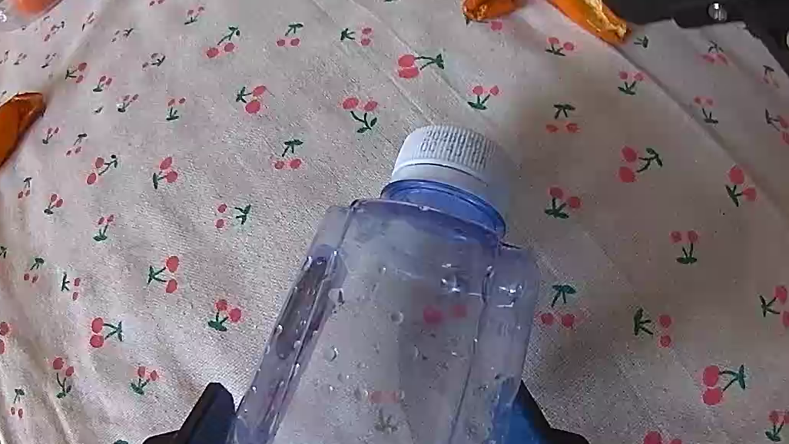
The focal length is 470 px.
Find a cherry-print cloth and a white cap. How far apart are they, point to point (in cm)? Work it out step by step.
Cherry-print cloth: pixel (739, 254), depth: about 12.0 cm
White cap: pixel (444, 154), depth: about 10.8 cm
Offset in the image plane: about 10.7 cm
Depth offset = 12.0 - 10.8 = 1.2 cm
Distance = sqrt(offset in the image plane^2 + depth offset^2) = sqrt(10.7^2 + 1.2^2) = 10.8 cm
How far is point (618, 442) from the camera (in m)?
0.12
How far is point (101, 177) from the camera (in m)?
0.18
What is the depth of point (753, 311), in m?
0.11
